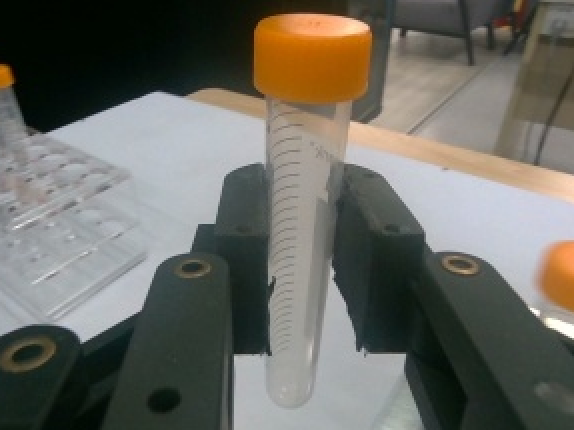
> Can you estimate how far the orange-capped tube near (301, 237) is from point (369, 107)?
~205.7 centimetres
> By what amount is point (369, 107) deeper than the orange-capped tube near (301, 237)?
Roughly 195.6 centimetres farther from the camera.
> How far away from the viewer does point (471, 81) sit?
Its depth is about 292.7 centimetres.
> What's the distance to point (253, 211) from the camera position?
That's 8.3 centimetres.
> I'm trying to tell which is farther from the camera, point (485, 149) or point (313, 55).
Farther: point (485, 149)
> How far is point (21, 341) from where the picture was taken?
The camera is 5.6 centimetres from point (21, 341).
